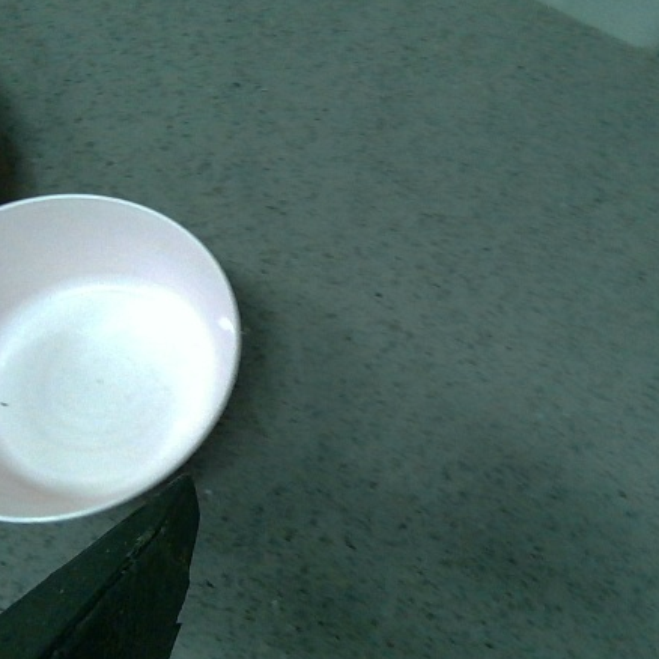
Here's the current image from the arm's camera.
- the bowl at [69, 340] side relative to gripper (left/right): left
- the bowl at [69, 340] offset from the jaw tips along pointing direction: 15 centimeters
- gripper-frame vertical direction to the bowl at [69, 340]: down
